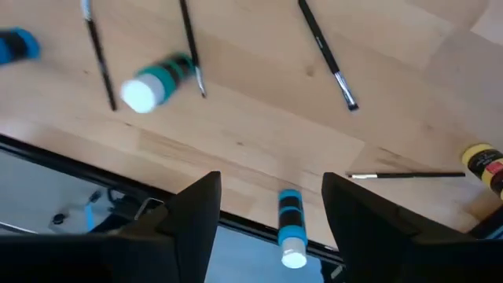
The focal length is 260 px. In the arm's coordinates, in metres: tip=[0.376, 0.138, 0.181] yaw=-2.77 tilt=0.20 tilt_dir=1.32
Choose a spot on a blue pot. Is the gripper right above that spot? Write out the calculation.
Blue pot: at (291, 228)
Going straight down, the gripper lands at: (281, 68)
Error right in the picture ≈ 0.022 m
Error up in the picture ≈ -0.169 m
Picture right, in the arm's axes = (cos(yaw), sin(yaw)) = (cos(-2.77), sin(-2.77)) = (-0.932, -0.363)
Picture up, in the arm's axes = (-sin(yaw), cos(yaw)) = (0.363, -0.932)
Move = error right × picture right + error up × picture up = 0.022 × (-0.932, -0.363) + (-0.169) × (0.363, -0.932) = (-0.082, 0.150) m
Goal = tip + move = (0.376, 0.138) + (-0.082, 0.150) = (0.294, 0.288) m
Length of the move = √((-0.082)² + 0.150²) = 0.171 m
Lined up (within 0.02 m)? 0.171 ≥ 0.02, so no
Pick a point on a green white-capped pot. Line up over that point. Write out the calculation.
Green white-capped pot: at (157, 79)
Going straight down, the gripper lands at: (281, 68)
Error right in the picture ≈ -0.100 m
Error up in the picture ≈ 0.010 m, after correcting for the viewing angle (in raw pixels, the point is below the landing spot)
Picture right, in the arm's axes = (cos(yaw), sin(yaw)) = (cos(-2.77), sin(-2.77)) = (-0.932, -0.363)
Picture up, in the arm's axes = (-sin(yaw), cos(yaw)) = (0.363, -0.932)
Move = error right × picture right + error up × picture up = -0.100 × (-0.932, -0.363) + 0.010 × (0.363, -0.932) = (0.097, 0.027) m
Goal = tip + move = (0.376, 0.138) + (0.097, 0.027) = (0.473, 0.165) m
Length of the move = √(0.097² + 0.027²) = 0.101 m
Lined up before moving (within 0.02 m)? 0.101 ≥ 0.02, so no
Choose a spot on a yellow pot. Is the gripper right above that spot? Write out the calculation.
Yellow pot: at (483, 160)
Going straight down, the gripper lands at: (281, 68)
Error right in the picture ≈ 0.225 m
Error up in the picture ≈ -0.088 m
Picture right, in the arm's axes = (cos(yaw), sin(yaw)) = (cos(-2.77), sin(-2.77)) = (-0.932, -0.363)
Picture up, in the arm's axes = (-sin(yaw), cos(yaw)) = (0.363, -0.932)
Move = error right × picture right + error up × picture up = 0.225 × (-0.932, -0.363) + (-0.088) × (0.363, -0.932) = (-0.242, 0.000) m
Goal = tip + move = (0.376, 0.138) + (-0.242, 0.000) = (0.134, 0.138) m
Length of the move = √((-0.242)² + 0.000²) = 0.242 m
Lined up (within 0.02 m)? 0.242 ≥ 0.02, so no
